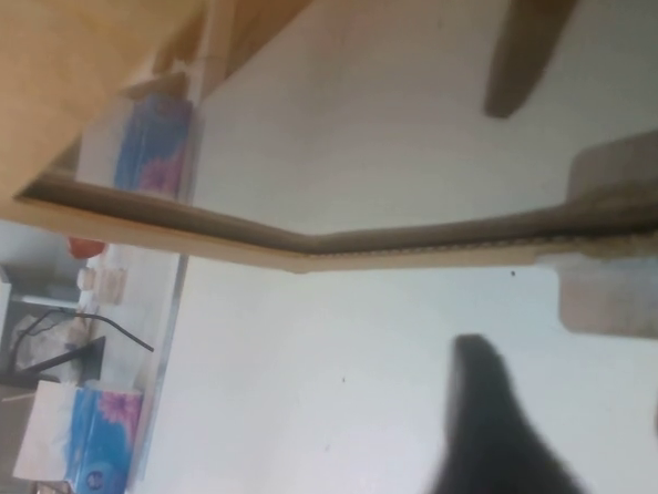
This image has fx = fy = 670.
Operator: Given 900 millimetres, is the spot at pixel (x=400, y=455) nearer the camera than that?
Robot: yep
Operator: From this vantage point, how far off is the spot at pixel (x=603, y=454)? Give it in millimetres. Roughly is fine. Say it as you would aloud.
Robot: two hundred ninety-four millimetres
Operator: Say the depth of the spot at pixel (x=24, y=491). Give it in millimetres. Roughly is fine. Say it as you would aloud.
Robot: two thousand eight hundred eighty-seven millimetres
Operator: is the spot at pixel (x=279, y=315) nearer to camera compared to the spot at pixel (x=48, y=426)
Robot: yep
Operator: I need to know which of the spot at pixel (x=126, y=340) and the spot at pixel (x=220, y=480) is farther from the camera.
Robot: the spot at pixel (x=126, y=340)
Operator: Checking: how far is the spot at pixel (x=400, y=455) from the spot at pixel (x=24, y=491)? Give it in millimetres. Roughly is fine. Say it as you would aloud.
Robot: two thousand nine hundred seventy-three millimetres
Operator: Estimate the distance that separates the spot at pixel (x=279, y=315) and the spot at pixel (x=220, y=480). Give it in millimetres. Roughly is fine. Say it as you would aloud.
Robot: one hundred seventy-one millimetres
